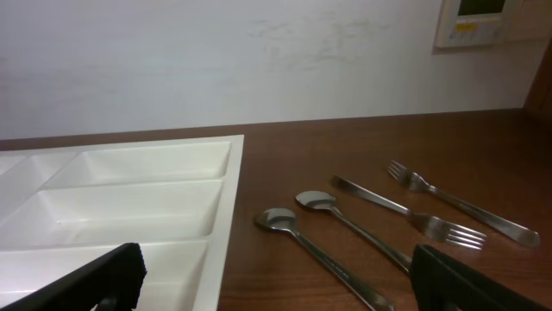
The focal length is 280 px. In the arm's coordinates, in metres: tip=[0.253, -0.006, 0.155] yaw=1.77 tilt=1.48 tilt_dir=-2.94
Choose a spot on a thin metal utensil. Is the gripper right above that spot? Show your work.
Thin metal utensil: at (447, 232)
Where the gripper would land: below the image
Offset right in the image ≈ 0.188 m
Offset up in the image ≈ 0.167 m
Image right, in the arm's axes = (cos(yaw), sin(yaw)) = (cos(1.77), sin(1.77)) = (-0.198, 0.980)
Image up, in the arm's axes = (-sin(yaw), cos(yaw)) = (-0.980, -0.198)
Move = offset right · image right + offset up · image up = 0.188 · (-0.198, 0.980) + 0.167 · (-0.980, -0.198) = (-0.201, 0.151) m
Target = tip + move = (0.253, -0.006) + (-0.201, 0.151) = (0.052, 0.145) m
Distance to move = √((-0.201)² + 0.151²) = 0.251 m
Lined up (within 0.02 m)? 0.251 ≥ 0.02, so no
